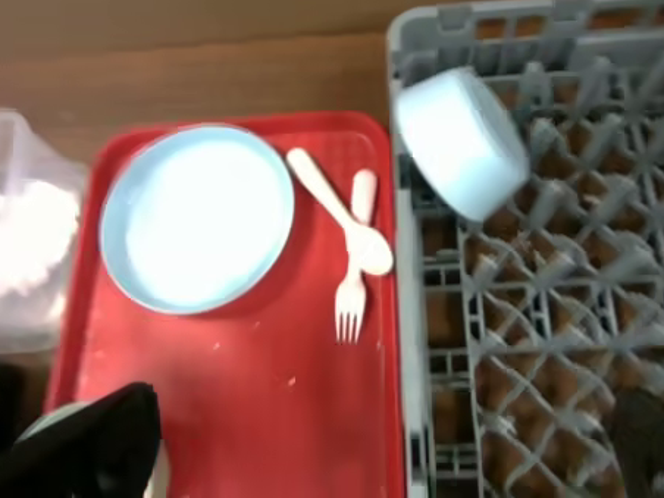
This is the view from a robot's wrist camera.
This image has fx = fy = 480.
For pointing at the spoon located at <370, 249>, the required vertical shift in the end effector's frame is down.
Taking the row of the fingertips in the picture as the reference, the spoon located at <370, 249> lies above it.
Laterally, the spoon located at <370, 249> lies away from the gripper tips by 1.4cm left.
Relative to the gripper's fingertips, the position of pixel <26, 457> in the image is lower.
